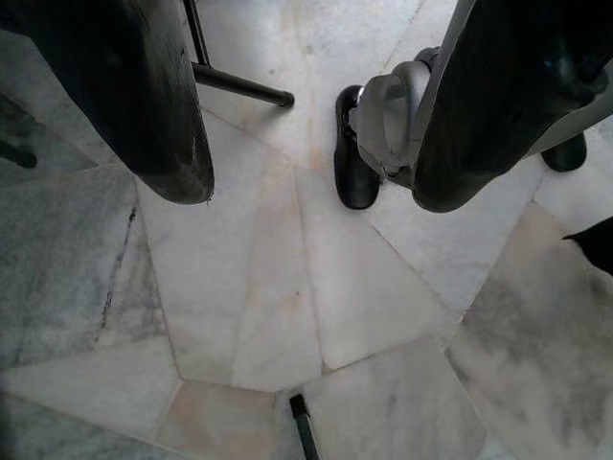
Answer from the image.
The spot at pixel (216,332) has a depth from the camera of 61.5 cm.
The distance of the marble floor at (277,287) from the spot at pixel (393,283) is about 18.7 cm.
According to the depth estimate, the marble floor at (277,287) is 61.8 cm from the camera.
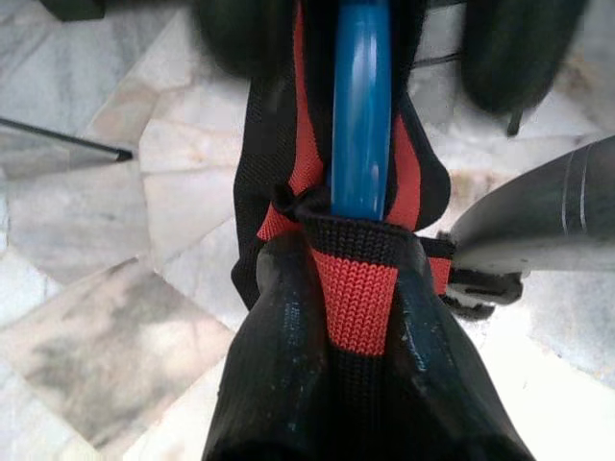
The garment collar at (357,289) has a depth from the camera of 5.7 cm.
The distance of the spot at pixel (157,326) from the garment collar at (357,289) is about 77.4 cm.
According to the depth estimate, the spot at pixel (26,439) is 68.8 cm from the camera.
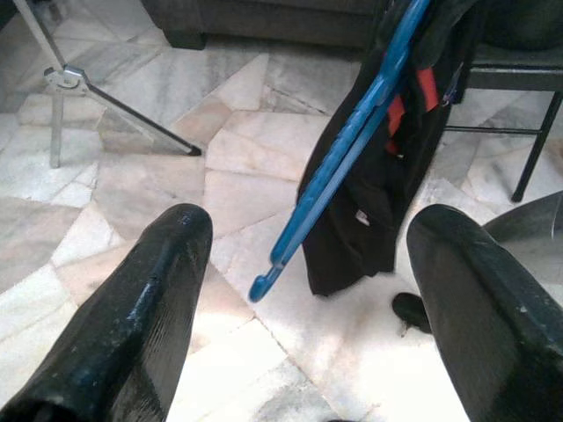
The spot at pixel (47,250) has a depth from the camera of 86.7 cm.
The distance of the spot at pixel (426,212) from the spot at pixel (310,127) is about 97.7 cm.
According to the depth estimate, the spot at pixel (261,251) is 85.7 cm from the camera.
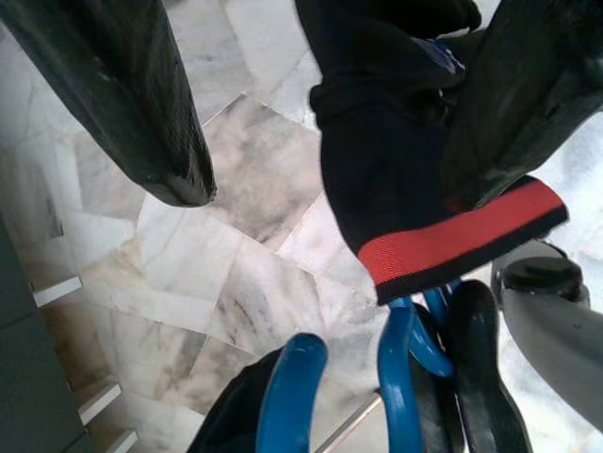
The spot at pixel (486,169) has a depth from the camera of 8.0 cm.
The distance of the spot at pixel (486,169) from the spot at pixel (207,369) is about 115.3 cm.
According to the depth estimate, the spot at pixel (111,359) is 121.6 cm from the camera.
